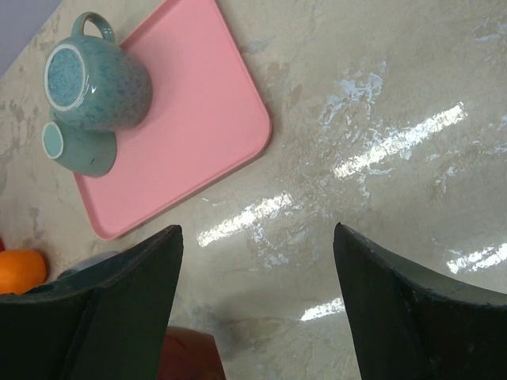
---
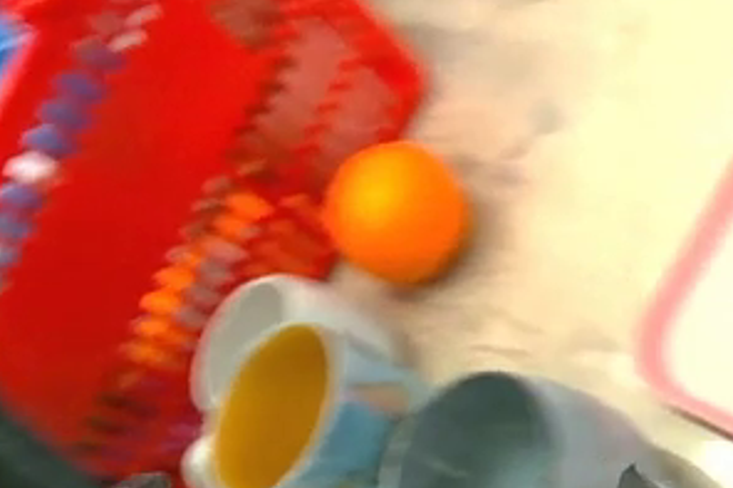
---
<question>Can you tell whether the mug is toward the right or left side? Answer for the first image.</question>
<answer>left</answer>
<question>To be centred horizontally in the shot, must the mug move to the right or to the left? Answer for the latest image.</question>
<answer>left</answer>
